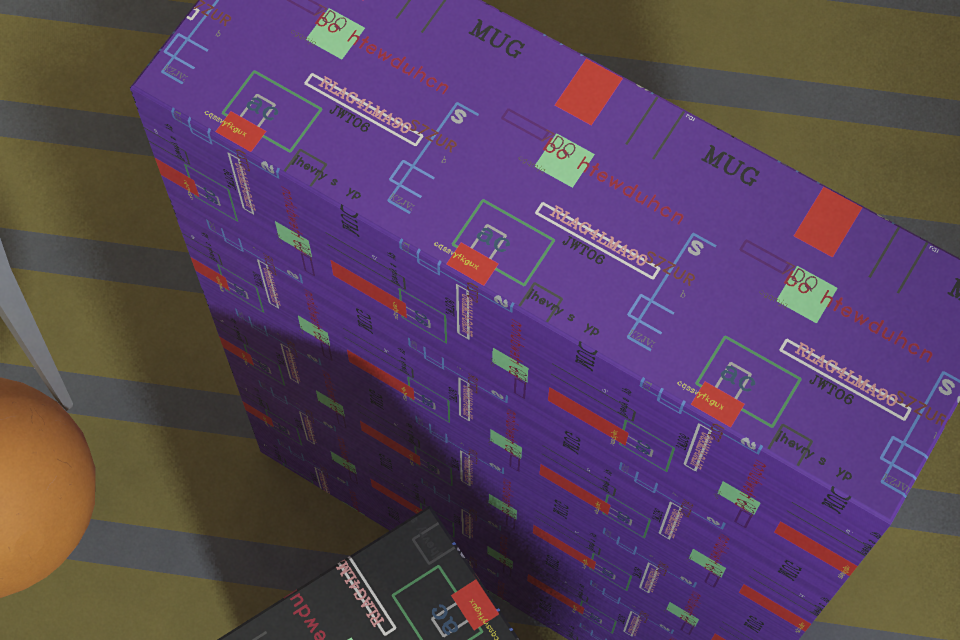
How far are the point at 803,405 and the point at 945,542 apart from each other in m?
0.297

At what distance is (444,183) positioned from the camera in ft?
1.337

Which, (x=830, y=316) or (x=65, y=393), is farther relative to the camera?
(x=65, y=393)

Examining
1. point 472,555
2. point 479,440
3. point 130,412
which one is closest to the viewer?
point 479,440

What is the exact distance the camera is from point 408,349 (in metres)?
0.465

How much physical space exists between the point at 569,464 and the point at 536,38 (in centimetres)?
11.3

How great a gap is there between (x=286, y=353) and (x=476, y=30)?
147 mm

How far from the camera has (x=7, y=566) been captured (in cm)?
53.4

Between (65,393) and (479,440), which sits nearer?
(479,440)

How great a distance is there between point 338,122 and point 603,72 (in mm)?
61

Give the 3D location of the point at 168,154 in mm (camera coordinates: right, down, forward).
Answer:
(-74, -40, 442)

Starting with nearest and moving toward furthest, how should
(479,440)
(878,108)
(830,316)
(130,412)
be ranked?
(830,316), (479,440), (130,412), (878,108)

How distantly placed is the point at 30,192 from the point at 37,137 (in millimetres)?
24

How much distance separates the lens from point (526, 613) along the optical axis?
65.0cm

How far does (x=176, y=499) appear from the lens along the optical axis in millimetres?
667

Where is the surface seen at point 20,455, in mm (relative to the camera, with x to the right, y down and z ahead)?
(-131, 39, 529)

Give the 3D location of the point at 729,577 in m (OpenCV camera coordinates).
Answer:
(0.064, 0.066, 0.476)

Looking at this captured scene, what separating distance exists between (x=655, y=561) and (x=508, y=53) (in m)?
0.156

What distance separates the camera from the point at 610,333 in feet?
1.295

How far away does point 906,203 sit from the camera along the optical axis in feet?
2.332

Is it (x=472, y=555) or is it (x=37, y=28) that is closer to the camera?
(x=472, y=555)

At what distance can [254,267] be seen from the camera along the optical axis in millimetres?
481

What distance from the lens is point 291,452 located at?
25.36 inches
